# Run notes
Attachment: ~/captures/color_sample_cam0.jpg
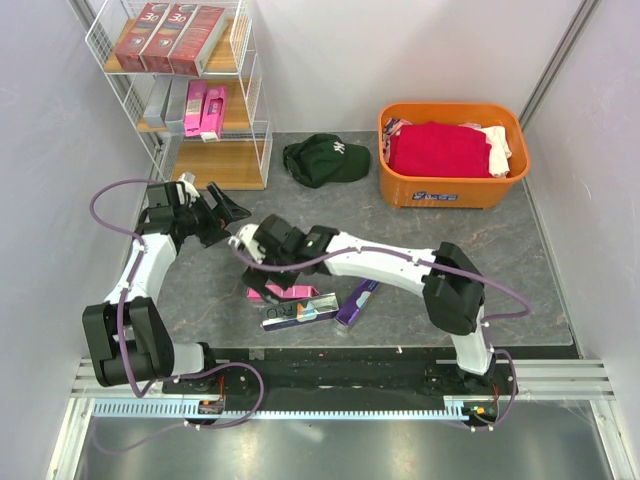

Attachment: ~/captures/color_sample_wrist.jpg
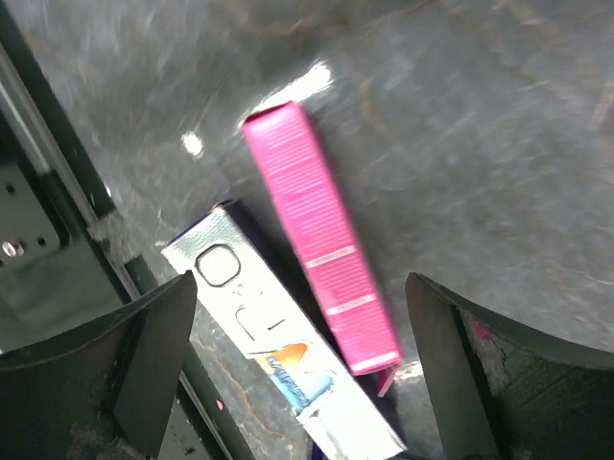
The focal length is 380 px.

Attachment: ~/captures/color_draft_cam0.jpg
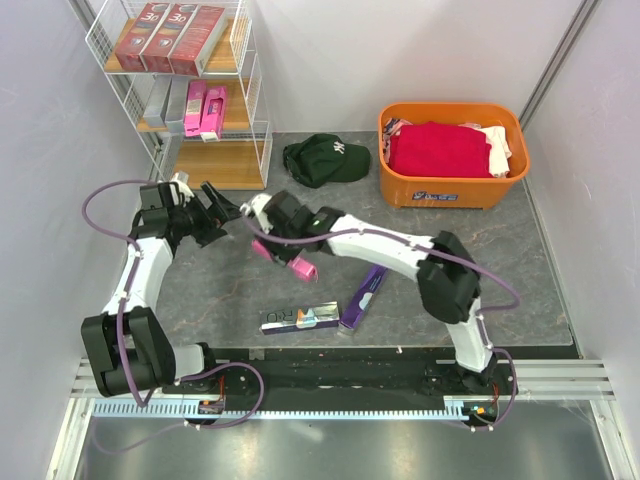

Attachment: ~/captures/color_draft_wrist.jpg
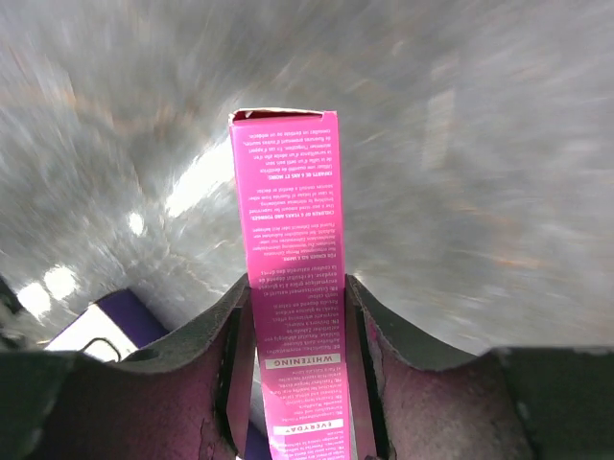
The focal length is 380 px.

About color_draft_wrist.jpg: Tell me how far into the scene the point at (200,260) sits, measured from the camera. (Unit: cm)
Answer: Around 25.4 cm.
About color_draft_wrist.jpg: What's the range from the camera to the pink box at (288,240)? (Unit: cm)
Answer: Around 12.6 cm.
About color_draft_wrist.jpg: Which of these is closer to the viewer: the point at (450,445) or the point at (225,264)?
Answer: The point at (450,445).
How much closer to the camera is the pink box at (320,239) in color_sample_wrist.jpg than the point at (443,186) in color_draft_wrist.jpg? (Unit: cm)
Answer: 3.1 cm.
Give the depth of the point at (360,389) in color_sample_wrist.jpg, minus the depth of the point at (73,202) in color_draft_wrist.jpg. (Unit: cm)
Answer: -3.3 cm.
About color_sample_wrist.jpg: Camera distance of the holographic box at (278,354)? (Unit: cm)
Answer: Around 22.2 cm.
